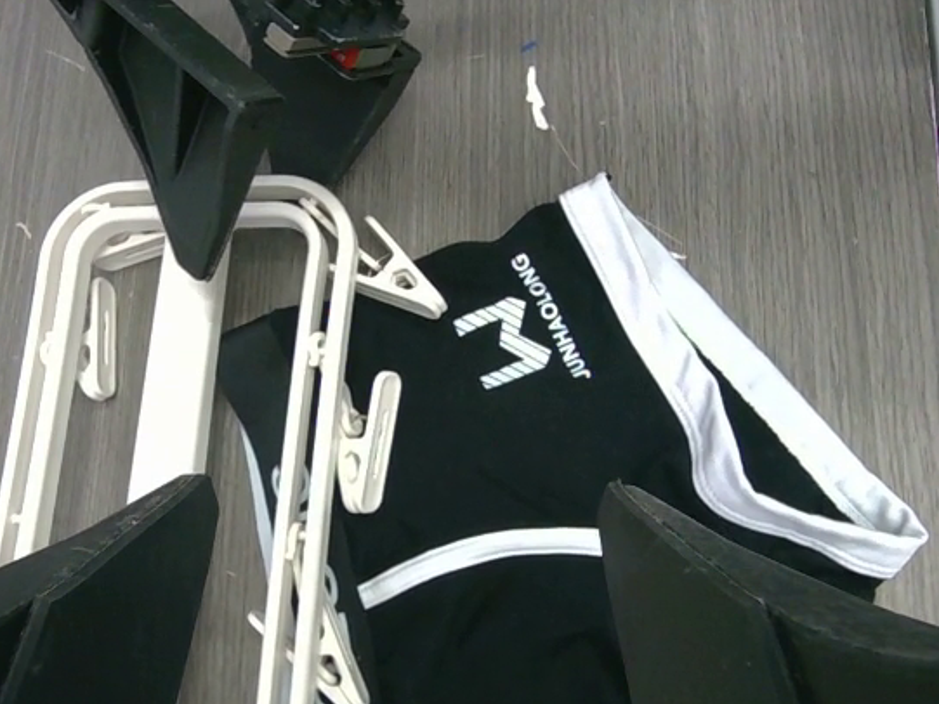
Robot, how far forward along the approach axis is the white clip located at 367,430 from your fingertips?
Answer: The white clip located at 367,430: 94 millimetres.
Does the extended centerline of the gripper come within 50 millimetres of the white clip located at 367,430? Return a boolean.
Answer: false
What's the fingertip-to-target distance if the target is the underwear?
Answer: About 153 millimetres from the underwear.
